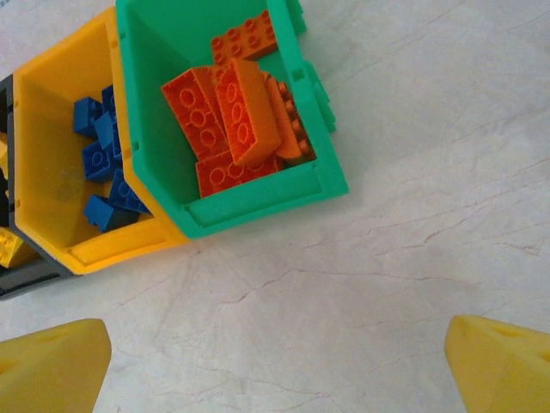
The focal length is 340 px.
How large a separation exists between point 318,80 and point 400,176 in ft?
0.278

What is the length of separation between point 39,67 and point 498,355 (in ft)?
1.140

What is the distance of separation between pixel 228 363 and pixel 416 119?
0.220 meters

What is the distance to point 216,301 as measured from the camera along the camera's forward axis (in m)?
0.265

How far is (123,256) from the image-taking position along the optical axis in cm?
26.6

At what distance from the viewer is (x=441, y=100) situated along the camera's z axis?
0.219 metres

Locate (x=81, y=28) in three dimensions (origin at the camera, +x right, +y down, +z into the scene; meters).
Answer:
(-0.147, -0.138, 0.259)

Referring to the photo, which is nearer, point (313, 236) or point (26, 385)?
point (26, 385)

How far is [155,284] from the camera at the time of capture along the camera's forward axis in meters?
0.292

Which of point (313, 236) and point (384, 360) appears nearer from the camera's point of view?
point (384, 360)

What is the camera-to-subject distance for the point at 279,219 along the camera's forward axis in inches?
9.96

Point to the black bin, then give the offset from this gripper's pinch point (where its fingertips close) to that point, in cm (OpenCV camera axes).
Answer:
[30, 277], offset (-22.2, 2.9, 21.4)

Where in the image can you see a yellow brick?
(9, 246)

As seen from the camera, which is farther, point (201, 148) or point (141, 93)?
point (201, 148)

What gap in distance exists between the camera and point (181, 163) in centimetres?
24.3

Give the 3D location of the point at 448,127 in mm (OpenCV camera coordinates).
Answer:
(113, -51, 214)

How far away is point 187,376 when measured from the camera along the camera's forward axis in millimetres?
266

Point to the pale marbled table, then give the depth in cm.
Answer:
(404,258), 21.4 cm

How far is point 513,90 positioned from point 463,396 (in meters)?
0.193

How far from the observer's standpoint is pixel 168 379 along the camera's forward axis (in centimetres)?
27.3
